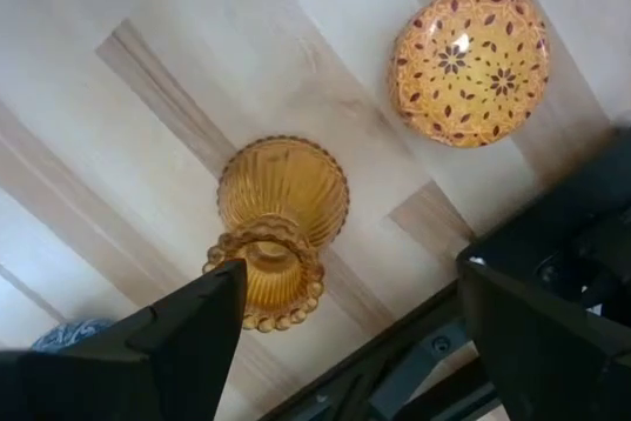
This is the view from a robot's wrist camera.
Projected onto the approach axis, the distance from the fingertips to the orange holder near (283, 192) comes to 5.9 cm.
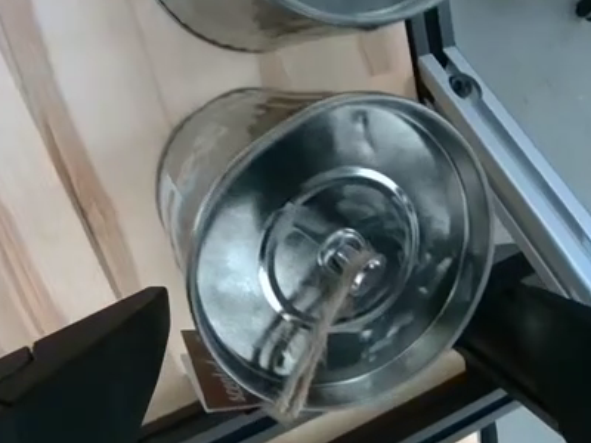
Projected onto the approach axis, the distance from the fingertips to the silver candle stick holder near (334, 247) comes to 2.9 cm.
